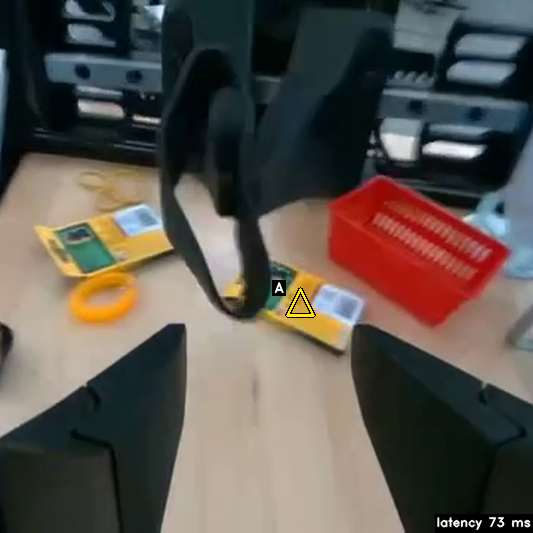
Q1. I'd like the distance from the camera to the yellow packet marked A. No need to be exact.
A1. Maybe 42 centimetres.

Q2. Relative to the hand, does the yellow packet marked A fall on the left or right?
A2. Pretty sure it's right.

